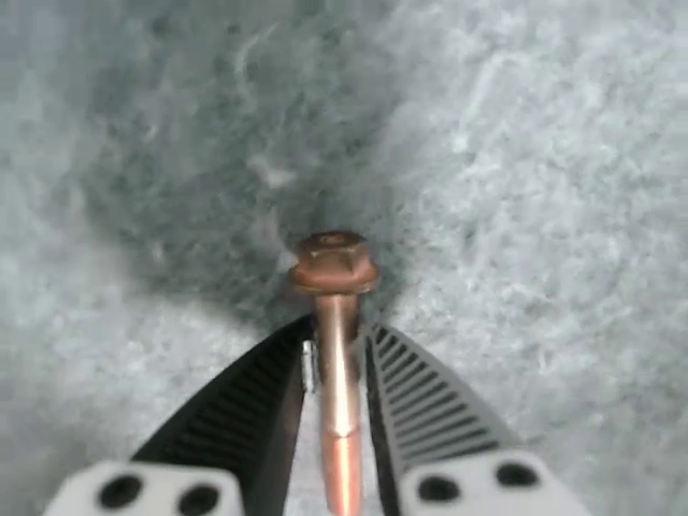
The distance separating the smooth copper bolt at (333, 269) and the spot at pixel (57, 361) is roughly 73mm.
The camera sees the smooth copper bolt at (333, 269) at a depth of 107mm.
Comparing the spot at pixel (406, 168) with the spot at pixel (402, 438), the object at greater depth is the spot at pixel (406, 168).
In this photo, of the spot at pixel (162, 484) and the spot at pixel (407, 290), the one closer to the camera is the spot at pixel (162, 484).
